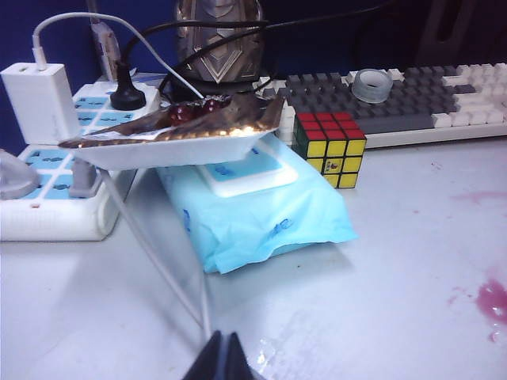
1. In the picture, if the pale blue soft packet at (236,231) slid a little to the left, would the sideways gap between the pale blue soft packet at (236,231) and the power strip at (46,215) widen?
No.
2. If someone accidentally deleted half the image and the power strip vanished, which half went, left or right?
Left.
